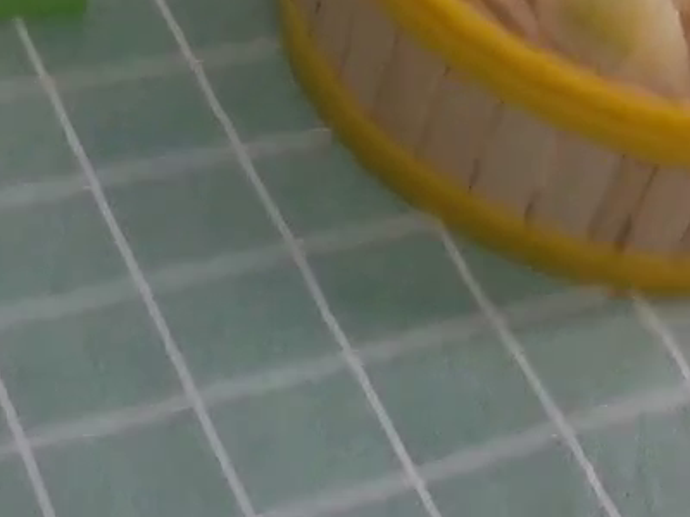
How far away from the viewer does pixel (651, 12) sit, in millimetres?
489 mm from the camera.
Please report the distance between the lens and pixel (456, 78). [millimetres]
Looks like 447 mm.
please estimate depth for pixel (606, 398)
[millimetres]
I'd say 447 mm.
Is the separation between pixel (304, 147) and the camera under 300 mm? (yes/no)
No
I need the actual distance from pixel (304, 147) to pixel (192, 247), not the on-screen one. [millimetres]
Close to 57 mm.
Measure the straight-line distance from pixel (456, 78) to pixel (119, 128). [millimetres]
approx 104 mm
Depth of pixel (392, 149) from the viewer, in millimetres?
Close to 476 mm.
Kindly provide the distance between pixel (392, 149) and pixel (606, 398). [millimetres]
Roughly 99 mm.
